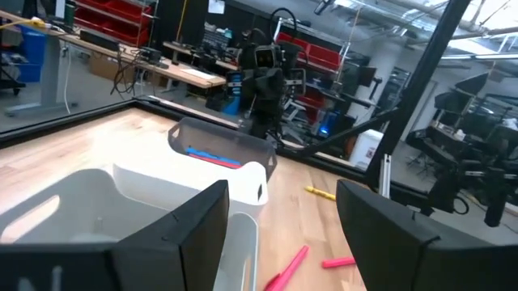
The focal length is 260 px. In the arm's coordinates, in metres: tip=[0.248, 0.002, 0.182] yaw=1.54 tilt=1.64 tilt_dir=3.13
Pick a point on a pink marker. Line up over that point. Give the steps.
Pink marker: at (333, 265)
Going straight down, the gripper lands: below the image
Error right in the image ≈ 0.165 m
Error up in the image ≈ 0.221 m
Image right, in the arm's axes = (cos(yaw), sin(yaw)) = (cos(1.54), sin(1.54)) = (0.031, 1.000)
Image up, in the arm's axes = (-sin(yaw), cos(yaw)) = (-1.000, 0.031)
Move = error right · image right + error up · image up = 0.165 · (0.031, 1.000) + 0.221 · (-1.000, 0.031) = (-0.216, 0.172) m
New position = tip + move = (0.248, 0.002) + (-0.216, 0.172) = (0.032, 0.174) m
Distance to move = √((-0.216)² + 0.172²) = 0.276 m
Lined up before the move (within 0.02 m)? 0.276 ≥ 0.02, so no
